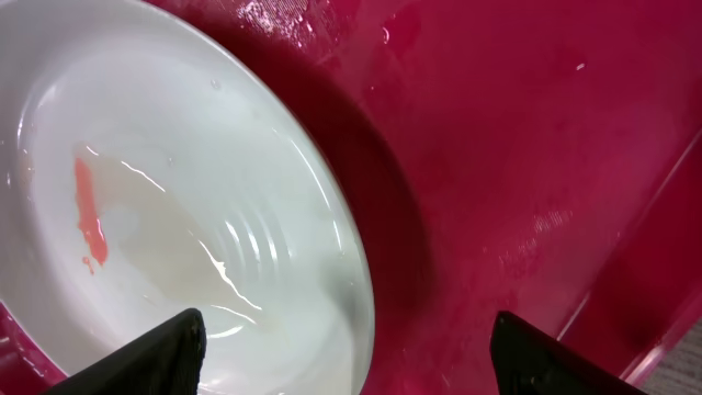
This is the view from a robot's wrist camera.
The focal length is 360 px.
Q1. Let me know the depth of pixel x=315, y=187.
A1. Pixel x=315, y=187 sits about 109 millimeters away.

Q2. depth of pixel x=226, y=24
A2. Estimated at 107 millimeters.

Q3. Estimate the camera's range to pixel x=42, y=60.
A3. It's 121 millimeters away.

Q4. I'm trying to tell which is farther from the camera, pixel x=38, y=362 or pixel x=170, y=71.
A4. It would be pixel x=38, y=362.

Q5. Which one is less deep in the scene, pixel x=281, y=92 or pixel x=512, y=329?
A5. Pixel x=512, y=329 is closer to the camera.

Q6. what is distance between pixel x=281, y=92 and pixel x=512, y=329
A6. I get 90 millimeters.

